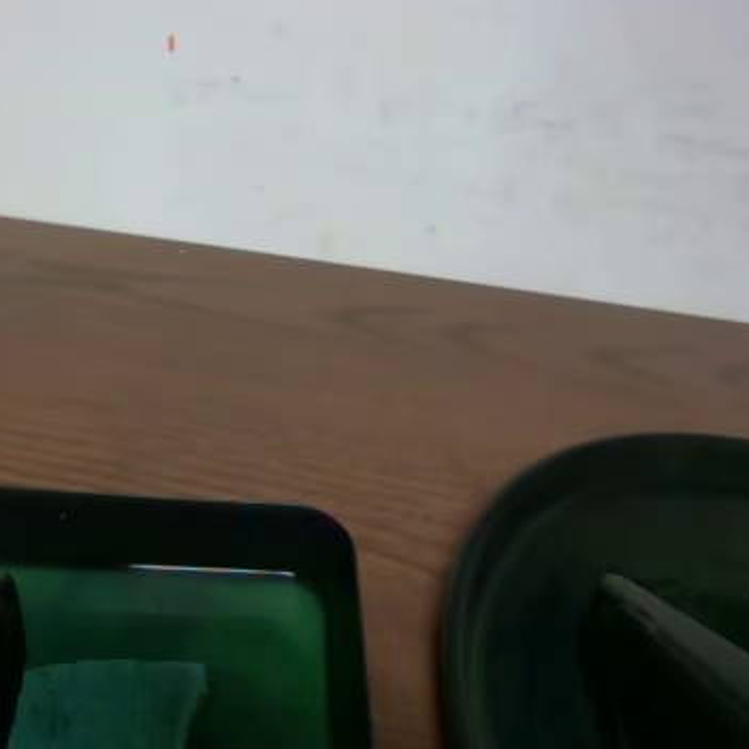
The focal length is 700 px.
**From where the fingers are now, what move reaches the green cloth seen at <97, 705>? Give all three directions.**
Left by 7.1 cm; down by 13.9 cm; forward by 9.2 cm.

